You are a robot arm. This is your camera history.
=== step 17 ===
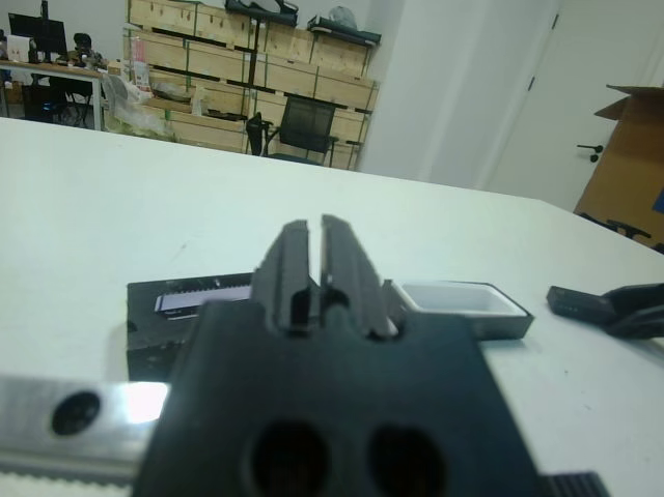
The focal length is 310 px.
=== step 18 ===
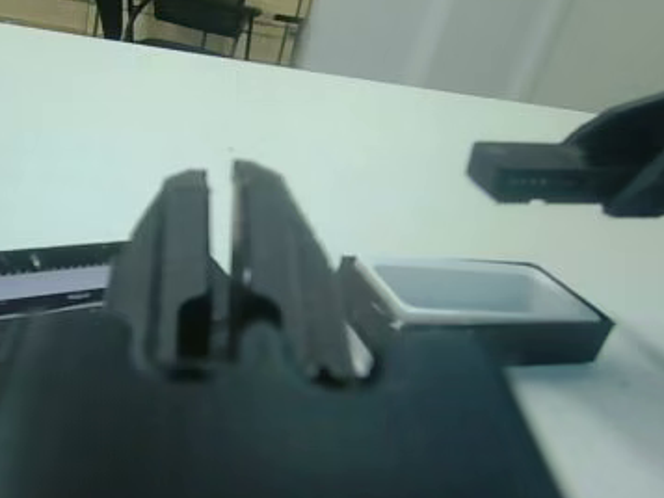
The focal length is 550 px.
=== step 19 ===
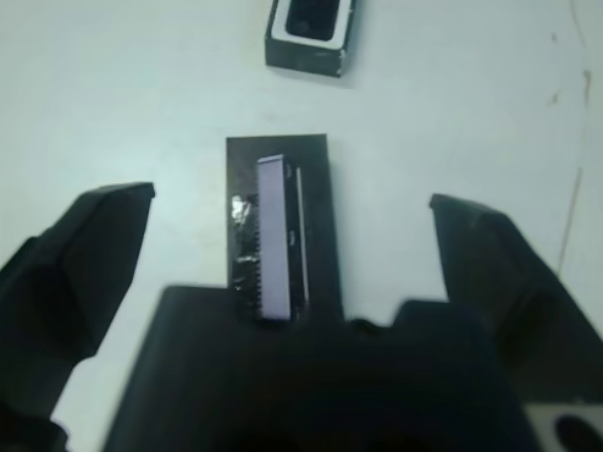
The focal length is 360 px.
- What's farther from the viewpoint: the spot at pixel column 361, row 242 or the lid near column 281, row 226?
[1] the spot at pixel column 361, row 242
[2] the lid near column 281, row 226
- 1
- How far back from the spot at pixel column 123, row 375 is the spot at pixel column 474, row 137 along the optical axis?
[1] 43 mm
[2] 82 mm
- 1
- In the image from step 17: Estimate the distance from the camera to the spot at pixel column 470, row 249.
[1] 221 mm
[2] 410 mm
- 2
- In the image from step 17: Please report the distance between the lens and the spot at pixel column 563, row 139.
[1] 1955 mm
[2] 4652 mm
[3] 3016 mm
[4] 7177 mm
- 1
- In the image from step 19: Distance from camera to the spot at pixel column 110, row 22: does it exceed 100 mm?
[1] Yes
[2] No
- 1
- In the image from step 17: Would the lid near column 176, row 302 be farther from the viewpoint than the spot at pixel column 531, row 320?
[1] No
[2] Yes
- 1
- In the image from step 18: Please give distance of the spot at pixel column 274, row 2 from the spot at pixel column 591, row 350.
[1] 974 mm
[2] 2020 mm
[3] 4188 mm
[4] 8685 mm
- 2
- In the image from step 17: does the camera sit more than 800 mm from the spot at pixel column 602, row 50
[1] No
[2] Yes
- 2
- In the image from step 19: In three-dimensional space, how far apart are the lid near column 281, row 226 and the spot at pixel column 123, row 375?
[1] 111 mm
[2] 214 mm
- 1
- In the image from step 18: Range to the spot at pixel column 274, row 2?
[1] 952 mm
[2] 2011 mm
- 2
